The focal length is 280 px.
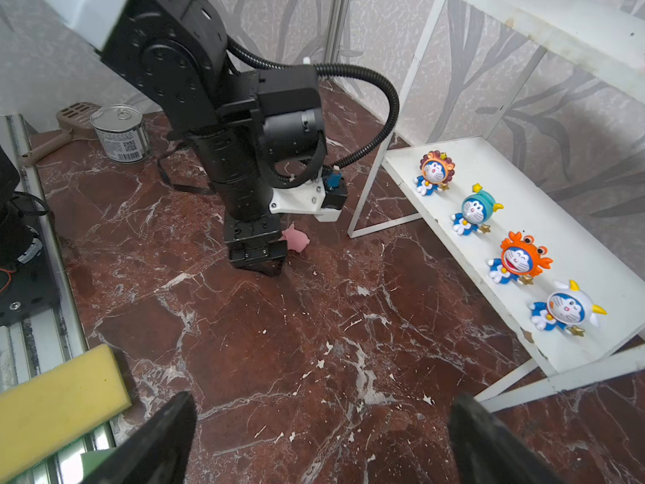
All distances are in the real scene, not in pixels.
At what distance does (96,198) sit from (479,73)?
2.414 feet

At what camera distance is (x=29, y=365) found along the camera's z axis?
1.015ft

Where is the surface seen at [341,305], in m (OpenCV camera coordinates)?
(0.028, 0.088, 0.423)

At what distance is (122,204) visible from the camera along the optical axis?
45.5cm

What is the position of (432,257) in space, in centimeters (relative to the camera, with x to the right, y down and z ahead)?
(19.6, 2.6, 51.2)

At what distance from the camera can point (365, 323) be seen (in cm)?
41.4

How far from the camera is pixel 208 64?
7.53 inches

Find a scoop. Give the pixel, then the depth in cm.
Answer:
(67, 117), 51.7 cm

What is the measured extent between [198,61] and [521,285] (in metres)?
0.334

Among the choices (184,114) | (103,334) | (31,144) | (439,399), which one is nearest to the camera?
(184,114)

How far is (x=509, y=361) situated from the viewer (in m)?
0.422

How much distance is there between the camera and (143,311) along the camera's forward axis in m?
0.365

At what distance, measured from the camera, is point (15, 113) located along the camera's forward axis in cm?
52.5

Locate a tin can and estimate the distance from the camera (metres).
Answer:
(120, 134), 0.468 metres

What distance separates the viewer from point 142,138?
1.647 ft

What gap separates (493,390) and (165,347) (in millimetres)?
431

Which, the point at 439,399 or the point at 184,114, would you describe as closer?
the point at 184,114

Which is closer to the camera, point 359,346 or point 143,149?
point 359,346

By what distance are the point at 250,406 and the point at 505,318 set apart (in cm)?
28.2
